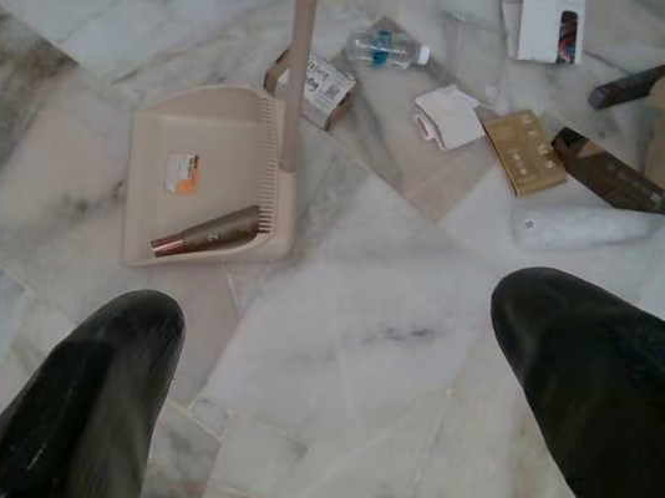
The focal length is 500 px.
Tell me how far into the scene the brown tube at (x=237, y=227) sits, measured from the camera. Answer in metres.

0.735 m

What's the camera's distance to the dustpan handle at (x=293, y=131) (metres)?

0.632 m

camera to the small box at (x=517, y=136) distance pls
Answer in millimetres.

862 mm

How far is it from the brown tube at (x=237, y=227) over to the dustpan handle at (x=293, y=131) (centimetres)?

16.8 cm

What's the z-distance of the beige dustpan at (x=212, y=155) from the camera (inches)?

31.5 in

